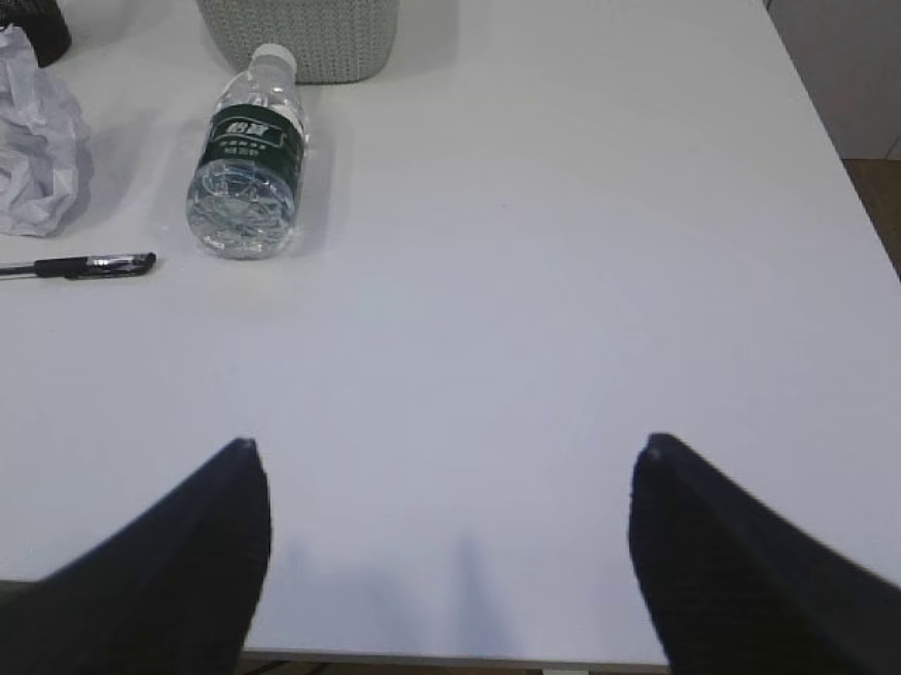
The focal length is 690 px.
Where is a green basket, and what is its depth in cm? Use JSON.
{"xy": [303, 35], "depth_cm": 50.4}
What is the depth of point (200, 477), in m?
0.101
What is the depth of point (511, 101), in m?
0.541
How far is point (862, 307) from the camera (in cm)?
41.8
